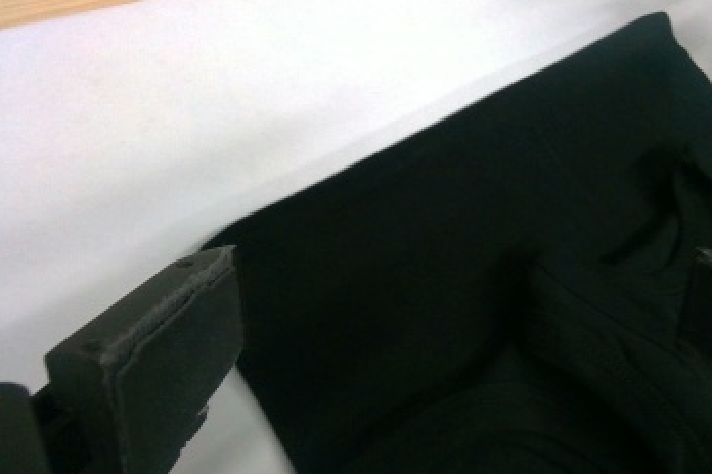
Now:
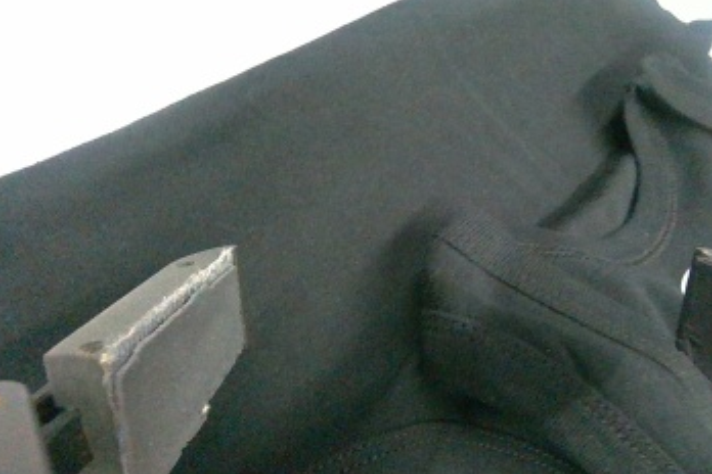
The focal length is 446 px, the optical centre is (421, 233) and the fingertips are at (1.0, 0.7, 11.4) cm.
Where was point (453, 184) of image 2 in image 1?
[541, 226]
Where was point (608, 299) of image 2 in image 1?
[648, 314]
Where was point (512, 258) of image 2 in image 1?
[583, 281]
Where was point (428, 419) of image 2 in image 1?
[521, 380]
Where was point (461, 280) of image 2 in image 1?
[549, 291]
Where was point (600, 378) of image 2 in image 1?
[638, 362]
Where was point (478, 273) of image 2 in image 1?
[560, 288]
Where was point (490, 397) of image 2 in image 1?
[567, 367]
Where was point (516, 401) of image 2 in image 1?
[584, 372]
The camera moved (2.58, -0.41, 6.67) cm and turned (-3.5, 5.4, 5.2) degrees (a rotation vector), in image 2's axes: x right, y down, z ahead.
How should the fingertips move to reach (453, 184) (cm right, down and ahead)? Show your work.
In image 1: (541, 226)
Lens distortion: small
Corrected for the turn = (541, 226) rotated by (3.5, -5.4, -5.2) degrees = (495, 190)
Parallax in x = 495 - 453 = 42 px
Pixels from centre = 495 - 421 = 74 px
Depth = (focal length · move right - pixels from centre · move ahead) / parallax = (446 · 2.58 - 74 · 6.67) / 42 = (1150.68 - 493.58) / 42 = 657.1 / 42 = 15.6 cm
Right of the camera = (x - centre x) · depth / focal length = (453 - 421) · 15.6 / 446 = 1.1 cm
Down from the camera = (y - centre y) · depth / focal length = (184 - 233) · 15.6 / 446 = -1.7 cm
From the fingertips = (right, down, depth) - fingertips = (1.1, -1.7, 15.6) - (1.0, 0.7, 11.4) = (0.1, -2.4, 4.2) cm
Between the fingers? no
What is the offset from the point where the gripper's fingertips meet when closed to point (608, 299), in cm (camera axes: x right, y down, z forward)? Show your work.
In image 1: (648, 314)
Lens distortion: small
Corrected for the turn = (648, 314) rotated by (3.5, -5.4, -5.2) degrees = (601, 265)
Parallax in y = 265 - 299 = -34 px
Pixels from centre = 265 - 233 = 32 px
Depth = (focal length · move down - pixels from centre · move ahead) / parallax = (446 · (-0.41) - 32 · 6.67) / (-34) = (-182.86 - 213.44) / (-34) = -396.3 / (-34) = 11.7 cm
Right of the camera = (x - centre x) · depth / focal length = (608 - 421) · 11.7 / 446 = 4.9 cm
Down from the camera = (y - centre y) · depth / focal length = (299 - 233) · 11.7 / 446 = 1.7 cm
From the fingertips = (right, down, depth) - fingertips = (4.9, 1.7, 11.7) - (1.0, 0.7, 11.4) = (3.9, 1.0, 0.3) cm
Between the fingers? maybe
